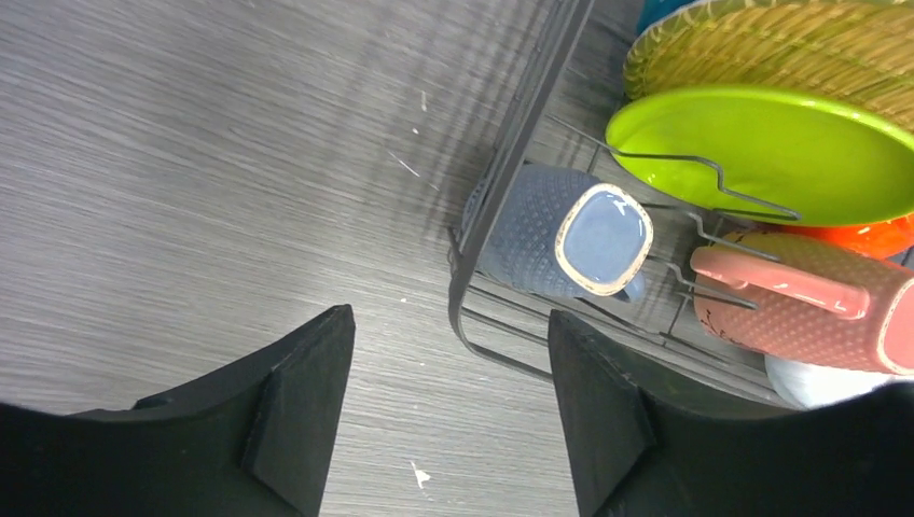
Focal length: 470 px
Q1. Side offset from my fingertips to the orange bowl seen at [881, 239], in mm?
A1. Right by 276 mm.

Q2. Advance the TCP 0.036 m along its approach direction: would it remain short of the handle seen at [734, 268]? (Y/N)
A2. Y.

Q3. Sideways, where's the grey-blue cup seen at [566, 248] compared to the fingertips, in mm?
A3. Right by 47 mm.

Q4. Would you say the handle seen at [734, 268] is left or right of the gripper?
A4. Right.

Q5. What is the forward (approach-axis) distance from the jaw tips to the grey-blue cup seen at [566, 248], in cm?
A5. 4.1 cm.

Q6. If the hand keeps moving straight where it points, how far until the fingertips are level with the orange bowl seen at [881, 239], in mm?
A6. 118 mm.

